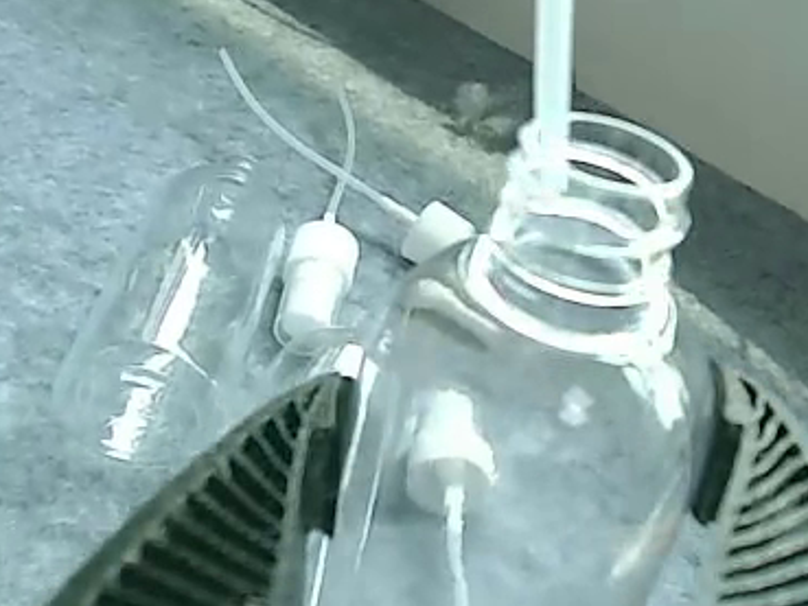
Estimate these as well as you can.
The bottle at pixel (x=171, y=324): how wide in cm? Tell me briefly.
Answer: In reality, the bottle at pixel (x=171, y=324) is 4.7 cm wide.
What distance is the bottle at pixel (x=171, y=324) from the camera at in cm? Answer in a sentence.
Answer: The distance from the camera to the bottle at pixel (x=171, y=324) comes out to 29.0 cm.
